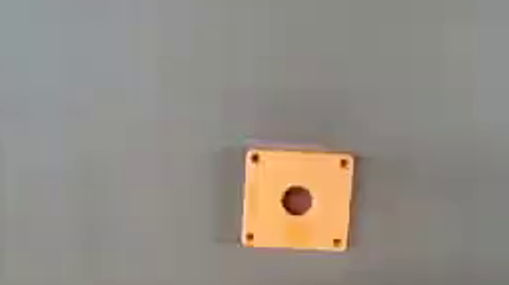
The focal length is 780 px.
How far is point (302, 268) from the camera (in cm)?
60.7
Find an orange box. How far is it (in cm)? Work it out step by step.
Location: (294, 188)
Edge pixels: (243, 197), (351, 202)
Apparent span = √((351 - 243)² + (202 - 197)²) = 108 px
Real span ≈ 7.8 cm
Distance from the camera = focal length · real span / apparent span = 780 · 7.8 / 108 = 56.3 cm
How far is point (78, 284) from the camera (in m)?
0.610
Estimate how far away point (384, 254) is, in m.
0.605
